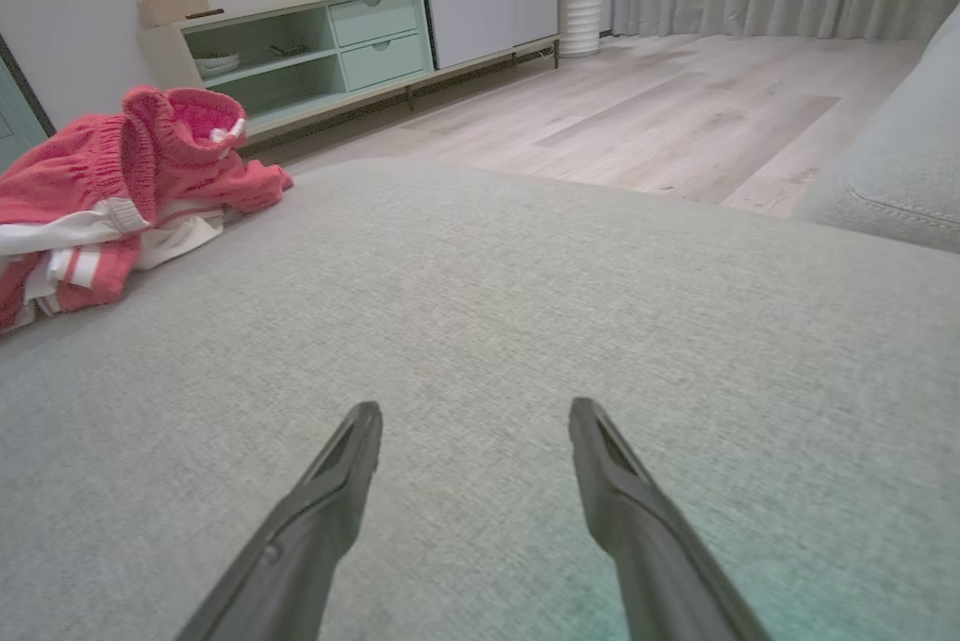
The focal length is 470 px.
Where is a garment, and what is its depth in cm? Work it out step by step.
Pixel: (112, 199)
Edges: (4, 173), (84, 306)
Size in the image = sqrt((84 - 4)**2 + (306 - 173)**2) = 155 px
Physical size ~ 8.5 cm
Distance = focal length * physical size / size in the image = 470 * 8.5 / 155 = 25.8 cm
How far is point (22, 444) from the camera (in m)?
0.19
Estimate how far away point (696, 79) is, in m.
2.02
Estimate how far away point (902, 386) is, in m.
0.14
